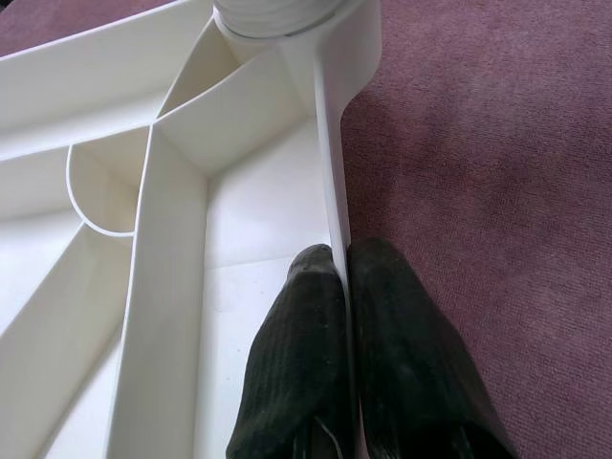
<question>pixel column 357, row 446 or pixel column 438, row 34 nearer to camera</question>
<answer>pixel column 357, row 446</answer>
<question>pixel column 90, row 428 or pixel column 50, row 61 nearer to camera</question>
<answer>pixel column 90, row 428</answer>
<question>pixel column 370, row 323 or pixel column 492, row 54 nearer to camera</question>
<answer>pixel column 370, row 323</answer>
